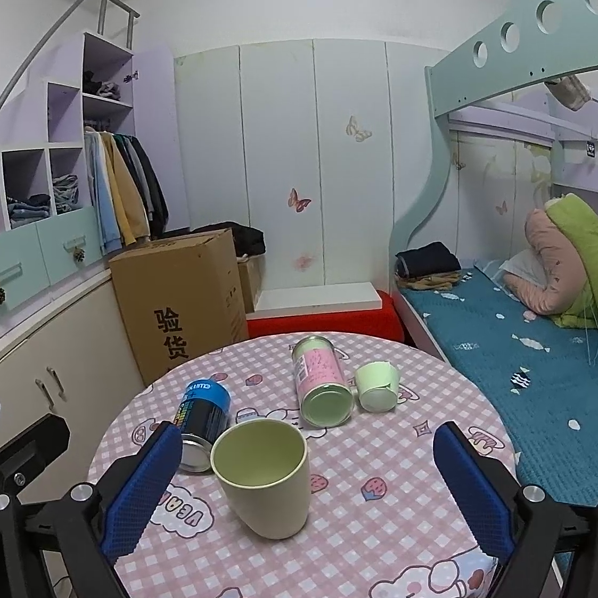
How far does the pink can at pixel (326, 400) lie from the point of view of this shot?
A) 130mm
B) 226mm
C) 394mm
C
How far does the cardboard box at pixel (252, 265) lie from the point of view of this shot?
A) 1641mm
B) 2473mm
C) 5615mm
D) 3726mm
A
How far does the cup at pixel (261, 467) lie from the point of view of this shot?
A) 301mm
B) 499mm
A
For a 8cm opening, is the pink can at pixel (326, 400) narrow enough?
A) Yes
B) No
A
